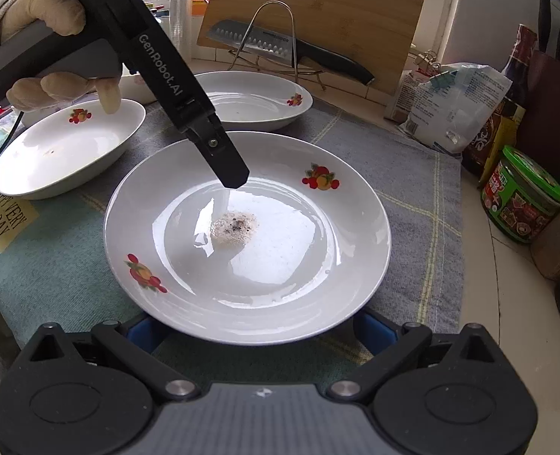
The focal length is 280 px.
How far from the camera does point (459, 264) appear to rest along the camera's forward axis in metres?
0.204

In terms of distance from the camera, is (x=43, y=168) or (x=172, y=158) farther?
(x=43, y=168)

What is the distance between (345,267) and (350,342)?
4.5cm

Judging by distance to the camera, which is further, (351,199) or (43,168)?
(43,168)

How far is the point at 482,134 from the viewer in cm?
29.8

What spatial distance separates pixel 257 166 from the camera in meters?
0.227

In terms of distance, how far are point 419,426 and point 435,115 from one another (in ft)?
1.285

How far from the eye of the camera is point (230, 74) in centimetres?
36.1

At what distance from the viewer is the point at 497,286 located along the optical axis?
19.8 centimetres

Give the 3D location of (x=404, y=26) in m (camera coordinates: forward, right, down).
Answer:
(0.295, 0.182, -0.289)

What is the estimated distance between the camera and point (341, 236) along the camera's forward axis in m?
0.179

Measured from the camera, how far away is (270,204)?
19.6cm

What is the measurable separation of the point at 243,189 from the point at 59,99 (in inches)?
5.84

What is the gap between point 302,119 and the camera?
34.1 centimetres

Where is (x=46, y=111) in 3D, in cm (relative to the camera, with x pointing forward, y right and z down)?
(26.2, -32.0, -16.8)

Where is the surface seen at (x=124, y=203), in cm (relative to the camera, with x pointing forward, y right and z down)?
(14.9, -9.2, -1.5)

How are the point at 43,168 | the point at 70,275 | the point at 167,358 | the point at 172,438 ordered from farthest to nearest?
1. the point at 43,168
2. the point at 70,275
3. the point at 167,358
4. the point at 172,438

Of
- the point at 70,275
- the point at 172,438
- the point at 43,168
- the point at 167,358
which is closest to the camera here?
the point at 172,438

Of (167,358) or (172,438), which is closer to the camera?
(172,438)

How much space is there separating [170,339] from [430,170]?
1.070 feet

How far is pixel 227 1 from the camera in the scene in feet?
1.203

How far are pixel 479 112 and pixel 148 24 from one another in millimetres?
373

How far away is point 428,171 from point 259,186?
0.220 meters
